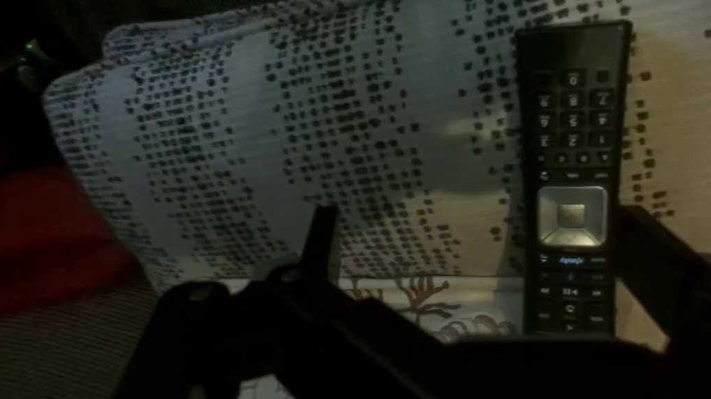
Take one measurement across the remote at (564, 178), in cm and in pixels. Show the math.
True span ≈ 4.7 cm
Edges: (521, 178), (619, 178)
Span in the image = 619 − 521 = 98 px
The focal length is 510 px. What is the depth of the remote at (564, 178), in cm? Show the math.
Depth = focal length × true span ÷ span in the image = 510 × 4.7 ÷ 98 = 24.5 cm
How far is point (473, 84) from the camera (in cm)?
26.6
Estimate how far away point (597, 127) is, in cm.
24.5
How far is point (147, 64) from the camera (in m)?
0.36
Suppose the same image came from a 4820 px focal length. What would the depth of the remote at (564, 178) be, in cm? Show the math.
Depth = focal length × true span ÷ span in the image = 4820 × 4.7 ÷ 98 = 231.2 cm
